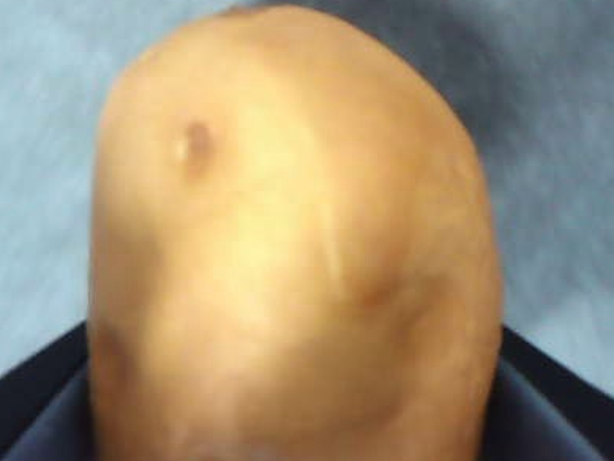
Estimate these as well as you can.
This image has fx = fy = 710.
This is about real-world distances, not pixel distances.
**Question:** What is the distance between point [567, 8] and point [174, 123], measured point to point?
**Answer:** 8.1 centimeters

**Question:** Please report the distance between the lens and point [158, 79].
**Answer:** 8.8 centimeters

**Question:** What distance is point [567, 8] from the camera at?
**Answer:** 12.6 centimeters

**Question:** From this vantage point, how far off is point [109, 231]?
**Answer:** 8.9 centimeters

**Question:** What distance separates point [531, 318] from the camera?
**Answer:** 15.0 centimeters

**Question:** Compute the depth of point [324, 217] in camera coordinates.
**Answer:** 7.6 centimeters

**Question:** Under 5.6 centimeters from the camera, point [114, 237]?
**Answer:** No

